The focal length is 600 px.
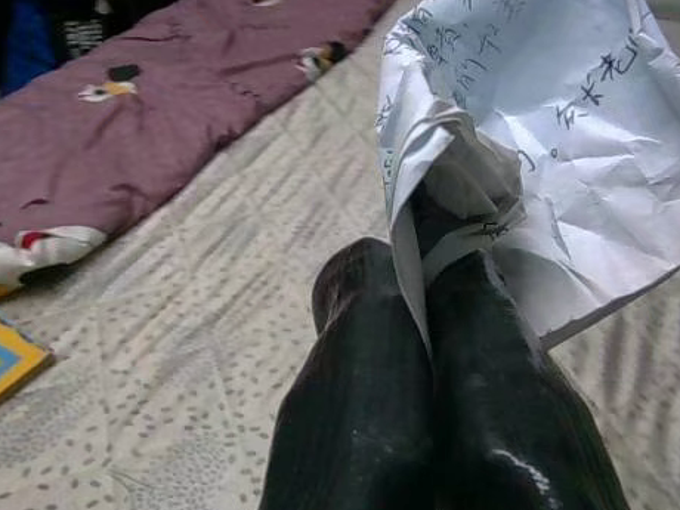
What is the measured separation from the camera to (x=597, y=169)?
0.351ft

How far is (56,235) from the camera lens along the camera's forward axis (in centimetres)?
64.0

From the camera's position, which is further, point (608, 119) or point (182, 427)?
point (182, 427)

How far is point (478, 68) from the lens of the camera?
119 millimetres

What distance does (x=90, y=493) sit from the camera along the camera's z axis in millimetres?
461

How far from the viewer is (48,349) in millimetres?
561

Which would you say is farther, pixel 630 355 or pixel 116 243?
pixel 116 243

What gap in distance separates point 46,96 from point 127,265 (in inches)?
17.06

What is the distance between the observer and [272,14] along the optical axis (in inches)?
44.60

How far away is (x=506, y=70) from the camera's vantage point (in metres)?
0.118

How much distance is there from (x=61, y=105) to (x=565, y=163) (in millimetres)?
939

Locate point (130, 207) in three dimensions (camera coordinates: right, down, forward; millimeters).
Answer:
(-243, -55, 708)

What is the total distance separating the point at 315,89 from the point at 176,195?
12.96 inches

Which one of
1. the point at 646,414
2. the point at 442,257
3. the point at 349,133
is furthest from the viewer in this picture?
the point at 349,133

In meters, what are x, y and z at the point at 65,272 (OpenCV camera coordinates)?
(-0.291, 0.019, 0.649)

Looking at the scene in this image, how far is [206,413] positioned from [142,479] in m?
0.069

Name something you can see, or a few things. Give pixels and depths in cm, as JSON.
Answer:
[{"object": "crumpled white paper", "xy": [584, 145], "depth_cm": 11.0}]

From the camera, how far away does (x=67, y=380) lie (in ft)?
1.774
